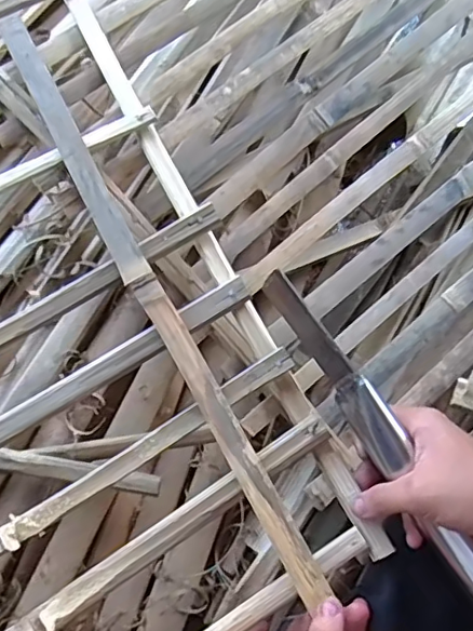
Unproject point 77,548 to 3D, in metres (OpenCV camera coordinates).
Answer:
(-0.122, 0.179, 0.465)

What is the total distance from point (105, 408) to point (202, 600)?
0.168m

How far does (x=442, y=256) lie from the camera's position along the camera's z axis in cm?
53.9

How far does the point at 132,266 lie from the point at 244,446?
0.152m

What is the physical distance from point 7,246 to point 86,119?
0.135 metres

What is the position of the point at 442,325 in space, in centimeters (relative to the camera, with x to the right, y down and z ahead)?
(17.6, 0.9, 51.8)

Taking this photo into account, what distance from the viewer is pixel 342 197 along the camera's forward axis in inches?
20.62

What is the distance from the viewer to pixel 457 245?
54.5cm

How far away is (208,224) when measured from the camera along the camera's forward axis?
46.5 centimetres

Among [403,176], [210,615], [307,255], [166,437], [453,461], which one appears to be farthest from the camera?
[403,176]

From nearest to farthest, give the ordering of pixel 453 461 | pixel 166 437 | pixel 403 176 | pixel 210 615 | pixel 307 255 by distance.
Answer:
pixel 453 461 < pixel 166 437 < pixel 210 615 < pixel 307 255 < pixel 403 176

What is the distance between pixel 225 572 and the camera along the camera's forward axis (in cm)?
47.8

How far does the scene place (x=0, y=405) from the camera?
472 millimetres

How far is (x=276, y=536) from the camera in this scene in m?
0.384

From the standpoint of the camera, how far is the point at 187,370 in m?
0.419

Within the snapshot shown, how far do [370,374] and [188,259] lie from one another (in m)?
0.175

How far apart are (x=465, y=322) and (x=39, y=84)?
0.407 meters

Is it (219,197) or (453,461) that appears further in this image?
(219,197)

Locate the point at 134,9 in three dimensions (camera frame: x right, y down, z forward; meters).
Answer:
(-0.090, -0.269, 0.543)

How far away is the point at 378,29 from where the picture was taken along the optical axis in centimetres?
59.2

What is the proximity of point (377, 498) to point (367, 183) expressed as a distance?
0.905 ft

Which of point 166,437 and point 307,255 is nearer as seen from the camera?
point 166,437
